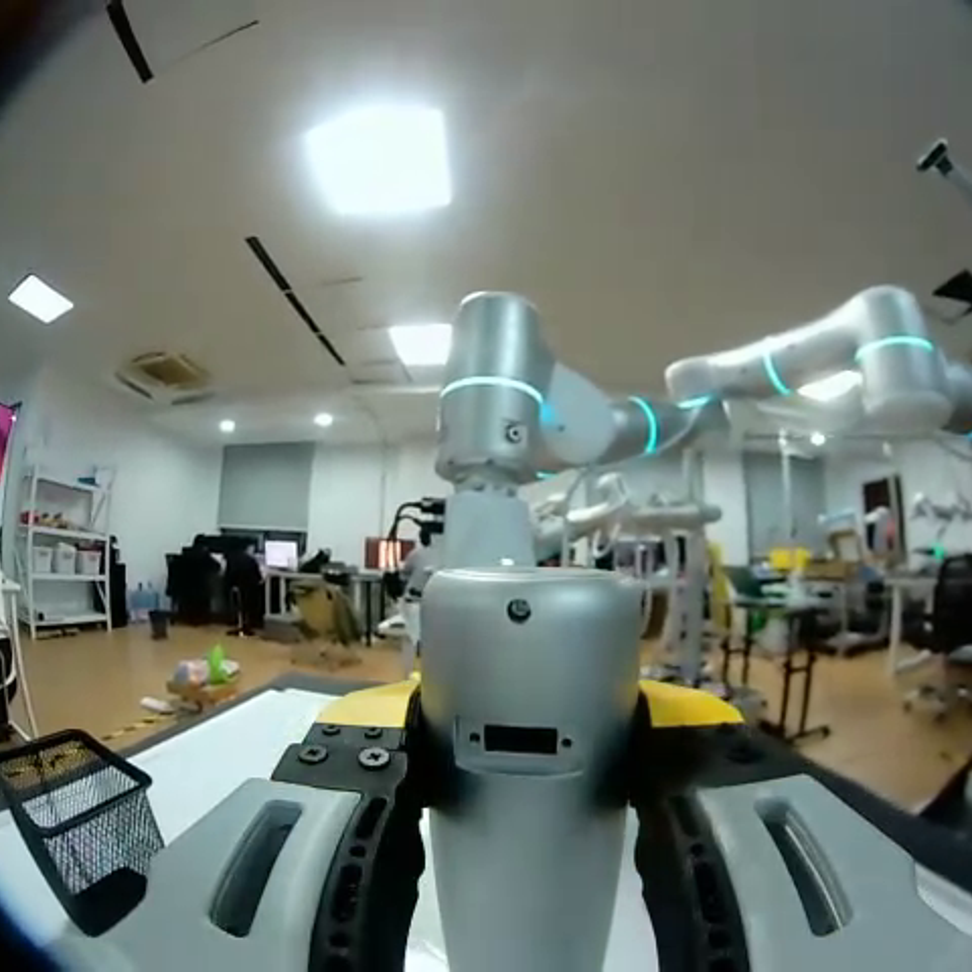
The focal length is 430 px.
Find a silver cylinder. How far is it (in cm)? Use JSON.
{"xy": [501, 363], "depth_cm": 37.5}
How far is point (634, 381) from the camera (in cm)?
385.5
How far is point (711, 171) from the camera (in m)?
1.401
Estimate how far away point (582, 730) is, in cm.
7.3
